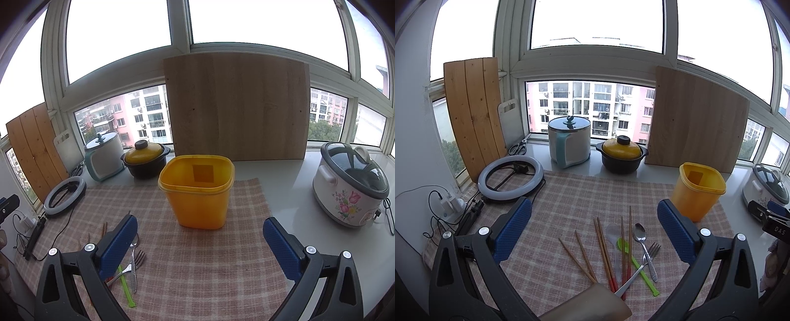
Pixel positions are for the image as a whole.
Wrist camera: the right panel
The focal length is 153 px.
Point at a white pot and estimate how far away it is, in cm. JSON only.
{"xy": [569, 141], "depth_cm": 51.6}
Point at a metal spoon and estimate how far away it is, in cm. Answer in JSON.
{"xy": [640, 233], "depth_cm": 33.9}
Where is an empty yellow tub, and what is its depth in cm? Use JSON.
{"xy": [697, 191], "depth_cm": 29.6}
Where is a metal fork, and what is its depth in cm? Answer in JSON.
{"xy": [652, 249], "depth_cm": 29.6}
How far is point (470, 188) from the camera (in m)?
0.415
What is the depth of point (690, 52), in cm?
47.0
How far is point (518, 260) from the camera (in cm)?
25.3
